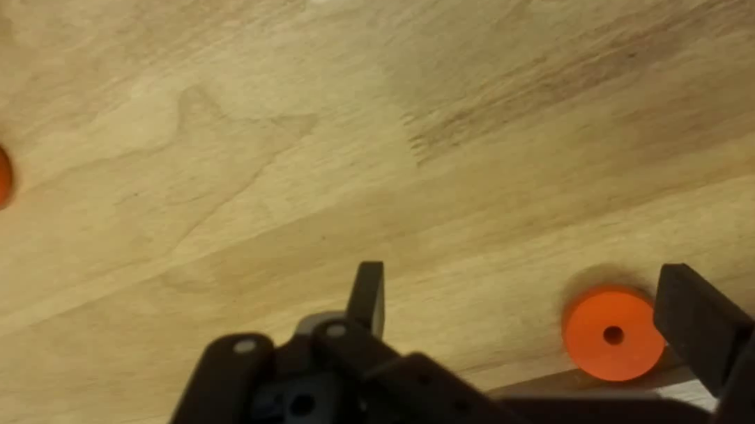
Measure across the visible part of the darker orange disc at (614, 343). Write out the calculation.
Actual span ≈ 3.5 cm
Edge pixels: (594, 288), (628, 379)
Span in the image = √((628 − 594)² + (379 − 288)²) = 97 px
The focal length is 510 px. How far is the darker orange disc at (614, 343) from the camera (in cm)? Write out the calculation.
Distance from the camera = focal length × actual span ÷ span in the image = 510 × 3.5 ÷ 97 = 18.4 cm
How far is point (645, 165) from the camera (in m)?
0.187
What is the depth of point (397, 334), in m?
0.221
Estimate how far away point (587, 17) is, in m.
0.182
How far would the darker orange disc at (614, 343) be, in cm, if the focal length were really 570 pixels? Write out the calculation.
Distance from the camera = focal length × actual span ÷ span in the image = 570 × 3.5 ÷ 97 = 20.6 cm
